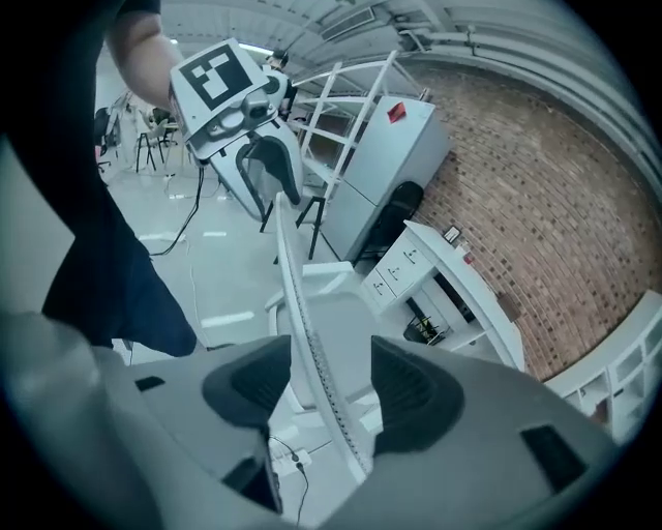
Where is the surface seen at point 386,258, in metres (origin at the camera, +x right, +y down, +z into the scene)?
(0.438, -0.034, 1.172)

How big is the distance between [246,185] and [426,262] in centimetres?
105.2

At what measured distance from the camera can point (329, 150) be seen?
2.309m

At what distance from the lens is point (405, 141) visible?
83.2cm

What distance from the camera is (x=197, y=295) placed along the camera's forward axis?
0.781 meters

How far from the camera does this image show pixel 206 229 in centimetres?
115.2

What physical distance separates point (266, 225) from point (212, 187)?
99.8 centimetres

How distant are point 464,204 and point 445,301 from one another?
85.8 cm

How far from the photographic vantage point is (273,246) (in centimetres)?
134.5

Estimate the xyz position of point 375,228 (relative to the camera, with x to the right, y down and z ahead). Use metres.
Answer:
(0.388, -0.291, 1.270)

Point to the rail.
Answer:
(300,300)

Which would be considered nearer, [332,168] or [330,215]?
[330,215]

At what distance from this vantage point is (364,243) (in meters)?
1.380

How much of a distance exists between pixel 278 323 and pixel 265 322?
42.7 cm

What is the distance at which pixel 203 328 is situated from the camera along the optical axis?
68.5cm

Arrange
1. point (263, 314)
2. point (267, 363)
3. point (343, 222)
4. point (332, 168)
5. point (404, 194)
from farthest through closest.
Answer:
point (332, 168), point (343, 222), point (404, 194), point (263, 314), point (267, 363)

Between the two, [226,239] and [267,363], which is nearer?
[267,363]

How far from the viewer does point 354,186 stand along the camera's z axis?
126.4 cm
